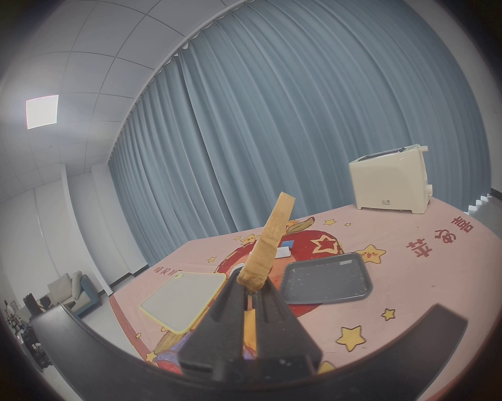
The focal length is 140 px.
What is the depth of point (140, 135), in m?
1.536
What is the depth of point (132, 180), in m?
1.881
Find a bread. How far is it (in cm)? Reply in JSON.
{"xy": [267, 241], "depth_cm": 7.3}
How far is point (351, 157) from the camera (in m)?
0.794
